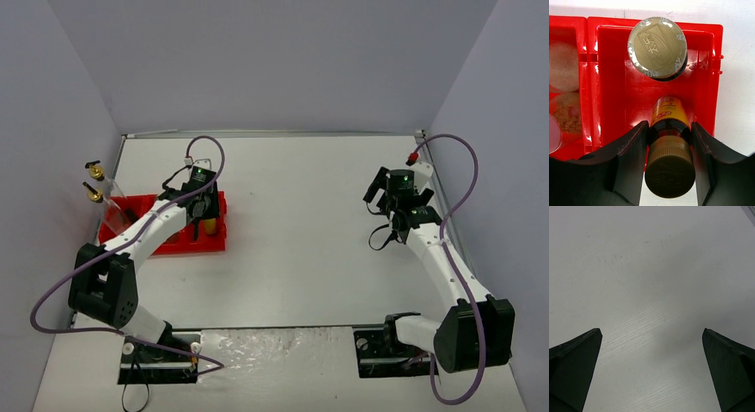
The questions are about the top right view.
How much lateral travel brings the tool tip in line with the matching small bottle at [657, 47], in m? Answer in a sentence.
Relative to the jaws, the side-to-side position of the matching small bottle at [657, 47] is 0.003 m left.

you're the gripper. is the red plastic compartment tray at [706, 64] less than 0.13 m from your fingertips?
yep

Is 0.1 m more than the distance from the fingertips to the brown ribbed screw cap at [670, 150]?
yep

